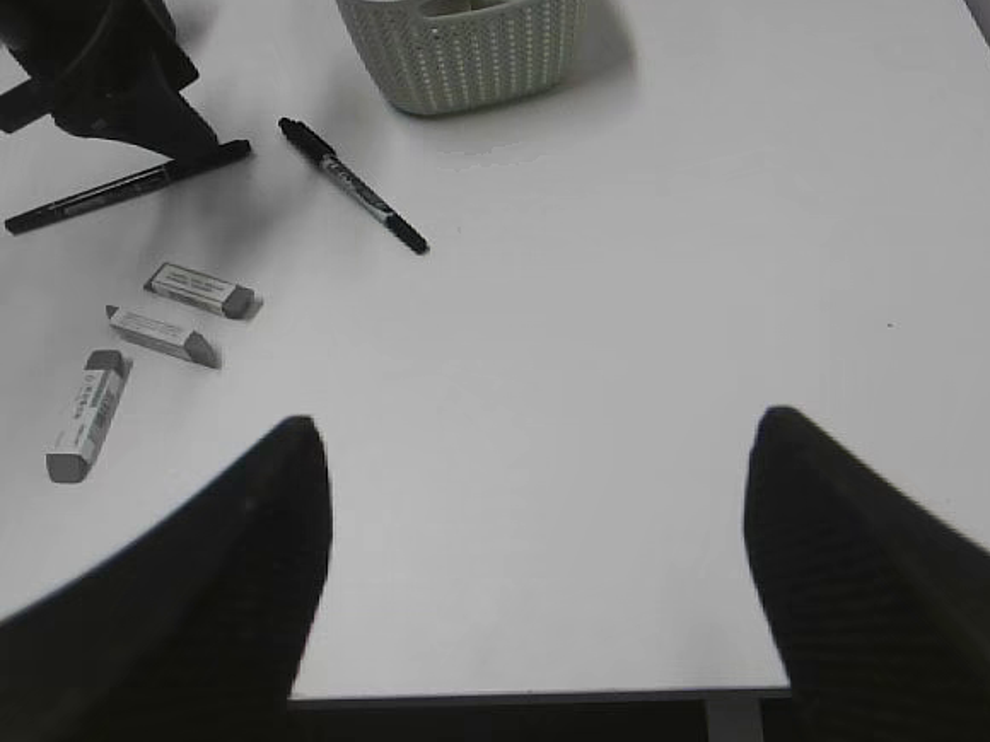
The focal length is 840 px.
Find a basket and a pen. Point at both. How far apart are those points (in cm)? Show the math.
Basket: pixel (461, 12), depth ~ 47.8 cm
Pen: pixel (309, 144), depth ~ 50.0 cm
Offset across the image ~ 11.6 cm
Depth offset = 50.0 - 47.8 = 2.2 cm
Total distance = sqrt(offset across the image**2 + depth offset**2) = sqrt(11.6**2 + 2.2**2) = 11.8 cm
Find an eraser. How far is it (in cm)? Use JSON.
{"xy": [202, 290], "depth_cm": 43.2}
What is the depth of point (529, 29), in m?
0.473
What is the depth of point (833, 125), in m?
0.492
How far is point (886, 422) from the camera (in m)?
0.377
